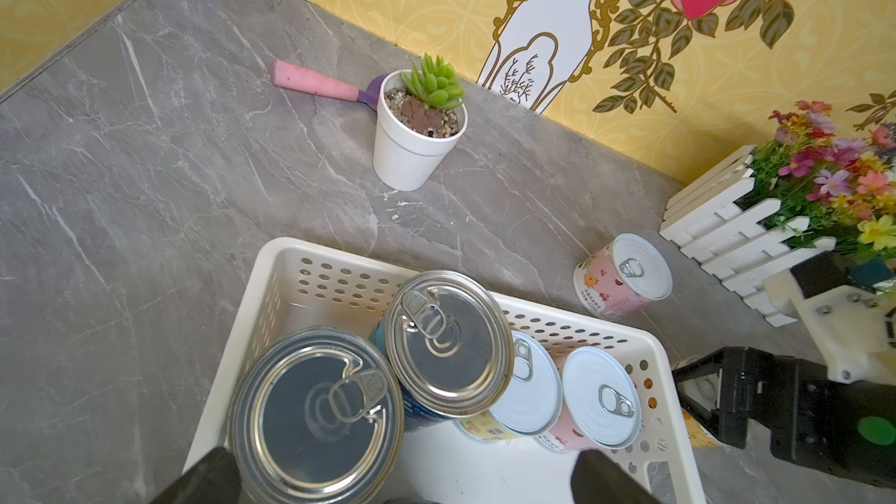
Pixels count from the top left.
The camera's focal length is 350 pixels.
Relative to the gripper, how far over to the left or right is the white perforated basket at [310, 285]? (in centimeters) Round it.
7cm to the left
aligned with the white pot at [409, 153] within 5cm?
Yes
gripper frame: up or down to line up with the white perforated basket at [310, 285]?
Down
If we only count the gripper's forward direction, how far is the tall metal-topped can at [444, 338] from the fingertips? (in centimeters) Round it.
11cm
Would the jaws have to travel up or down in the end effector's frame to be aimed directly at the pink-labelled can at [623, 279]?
Down
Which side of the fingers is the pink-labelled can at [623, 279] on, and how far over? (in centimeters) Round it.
23cm to the right
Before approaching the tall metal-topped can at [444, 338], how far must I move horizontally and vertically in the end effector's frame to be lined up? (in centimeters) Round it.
3cm to the right and 5cm down
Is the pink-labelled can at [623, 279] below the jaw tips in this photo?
No
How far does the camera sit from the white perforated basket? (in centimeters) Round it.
28cm
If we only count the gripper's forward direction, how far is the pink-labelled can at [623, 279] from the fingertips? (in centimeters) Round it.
26cm
